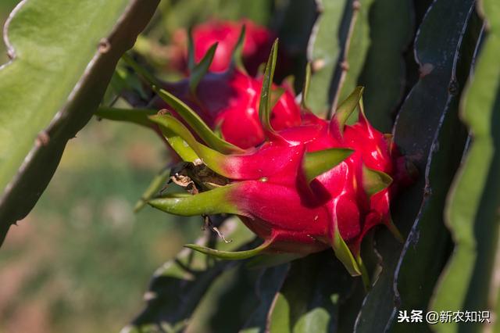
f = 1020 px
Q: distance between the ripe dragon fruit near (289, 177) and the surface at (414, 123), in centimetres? 10 centimetres.
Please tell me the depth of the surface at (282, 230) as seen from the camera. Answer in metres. 0.56 metres.
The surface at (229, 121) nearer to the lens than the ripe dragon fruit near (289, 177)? No.
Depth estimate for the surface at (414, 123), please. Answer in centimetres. 60 centimetres.
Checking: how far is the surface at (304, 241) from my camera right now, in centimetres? 57 centimetres.
